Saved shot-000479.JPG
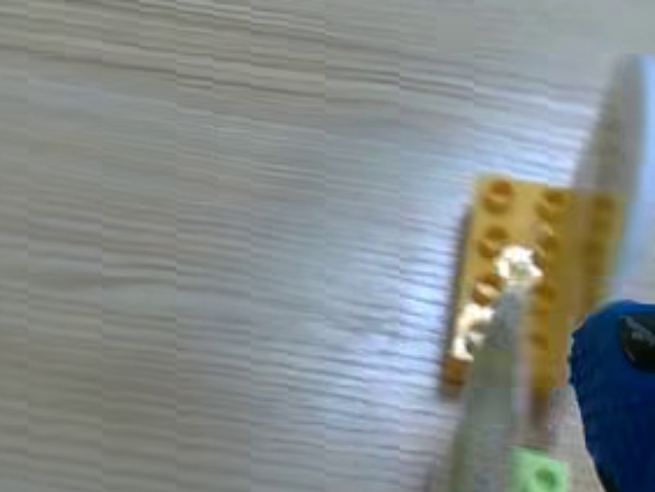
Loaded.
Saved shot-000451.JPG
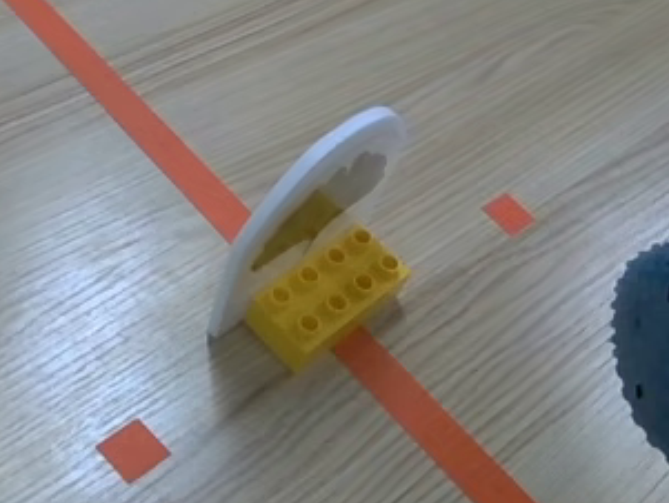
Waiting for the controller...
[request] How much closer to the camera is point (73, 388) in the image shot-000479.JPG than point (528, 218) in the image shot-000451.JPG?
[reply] 14.3 centimeters
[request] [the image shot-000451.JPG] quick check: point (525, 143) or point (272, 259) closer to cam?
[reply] point (272, 259)
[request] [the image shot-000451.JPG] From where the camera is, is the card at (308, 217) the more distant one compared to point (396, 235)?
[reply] no
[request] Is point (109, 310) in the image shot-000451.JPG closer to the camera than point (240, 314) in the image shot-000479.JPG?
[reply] no
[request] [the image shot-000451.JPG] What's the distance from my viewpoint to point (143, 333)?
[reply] approx. 34.5 centimeters
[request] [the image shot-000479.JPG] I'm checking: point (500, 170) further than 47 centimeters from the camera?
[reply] no
